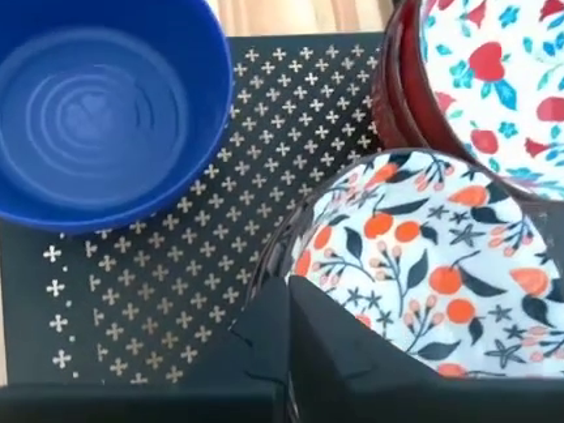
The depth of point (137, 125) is 20.6 centimetres.
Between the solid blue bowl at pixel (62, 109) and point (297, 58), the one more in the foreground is the solid blue bowl at pixel (62, 109).
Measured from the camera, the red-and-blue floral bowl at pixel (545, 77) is 22.5 centimetres away.
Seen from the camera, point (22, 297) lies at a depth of 18.1 centimetres.
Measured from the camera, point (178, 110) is 20.7 centimetres away.
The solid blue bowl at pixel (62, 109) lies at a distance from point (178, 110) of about 5.6 centimetres.
